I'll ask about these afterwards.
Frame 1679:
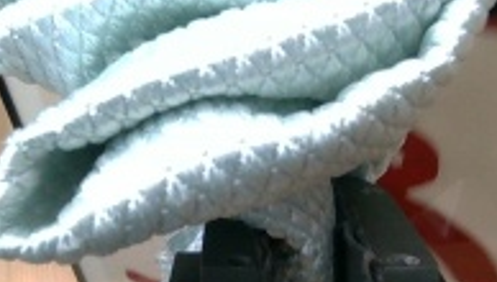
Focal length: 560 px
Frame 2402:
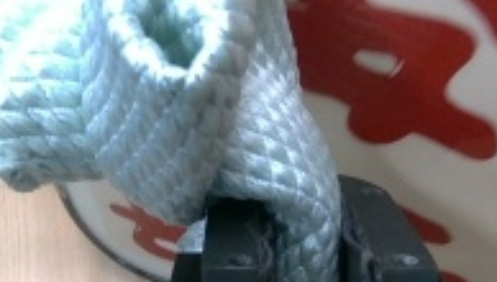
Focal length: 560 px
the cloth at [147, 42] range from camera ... 8 cm
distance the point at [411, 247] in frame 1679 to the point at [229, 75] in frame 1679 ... 3 cm
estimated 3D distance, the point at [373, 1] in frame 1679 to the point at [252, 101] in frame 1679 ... 2 cm
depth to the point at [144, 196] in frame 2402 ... 8 cm
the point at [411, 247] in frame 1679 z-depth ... 7 cm
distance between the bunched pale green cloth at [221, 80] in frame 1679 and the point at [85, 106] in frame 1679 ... 2 cm
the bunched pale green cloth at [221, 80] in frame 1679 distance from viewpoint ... 7 cm
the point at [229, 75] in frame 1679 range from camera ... 7 cm
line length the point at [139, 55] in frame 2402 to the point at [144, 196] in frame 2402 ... 2 cm
